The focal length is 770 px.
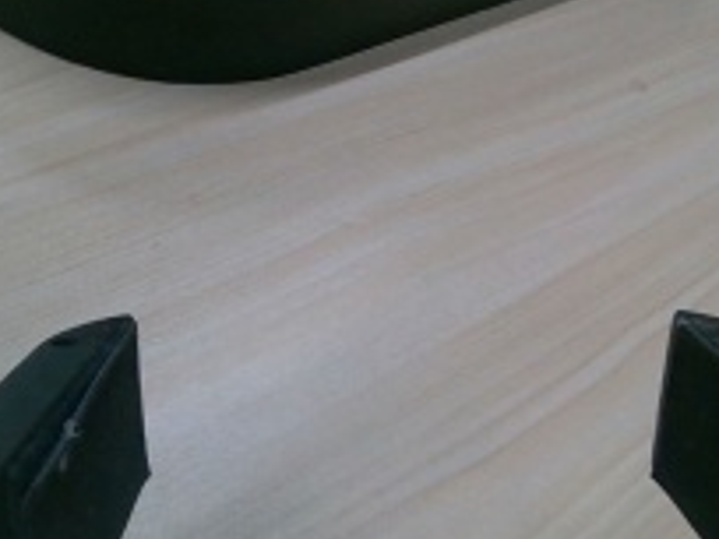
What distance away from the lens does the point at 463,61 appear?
243 millimetres

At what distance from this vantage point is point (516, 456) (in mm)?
169

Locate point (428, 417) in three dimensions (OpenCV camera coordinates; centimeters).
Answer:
(1.5, 3.3, 16.9)

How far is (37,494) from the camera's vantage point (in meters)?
0.066

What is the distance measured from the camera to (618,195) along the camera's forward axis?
22.7 cm

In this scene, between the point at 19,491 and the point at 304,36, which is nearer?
the point at 19,491

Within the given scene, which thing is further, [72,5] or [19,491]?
[72,5]

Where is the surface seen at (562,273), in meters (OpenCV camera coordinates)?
(0.053, 0.001, 0.204)

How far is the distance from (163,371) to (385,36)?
128 mm

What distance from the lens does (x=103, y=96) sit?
195 mm

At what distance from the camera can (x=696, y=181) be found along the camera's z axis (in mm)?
241

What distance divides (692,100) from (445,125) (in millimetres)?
98

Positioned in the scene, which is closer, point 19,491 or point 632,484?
point 19,491

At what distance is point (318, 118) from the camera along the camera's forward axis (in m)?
0.212

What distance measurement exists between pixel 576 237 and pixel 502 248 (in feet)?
0.079

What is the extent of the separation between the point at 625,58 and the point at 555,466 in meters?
0.159

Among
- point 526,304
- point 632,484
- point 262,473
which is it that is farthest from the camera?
point 526,304

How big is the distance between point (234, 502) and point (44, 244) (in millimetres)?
71

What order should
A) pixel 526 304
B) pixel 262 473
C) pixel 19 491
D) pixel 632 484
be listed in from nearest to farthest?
1. pixel 19 491
2. pixel 262 473
3. pixel 632 484
4. pixel 526 304

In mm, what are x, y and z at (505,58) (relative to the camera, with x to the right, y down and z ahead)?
(46, -67, 250)

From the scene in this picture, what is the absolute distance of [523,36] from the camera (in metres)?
0.259

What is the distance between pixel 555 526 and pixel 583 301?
6.3 cm

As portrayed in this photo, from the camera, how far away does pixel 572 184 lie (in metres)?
0.225
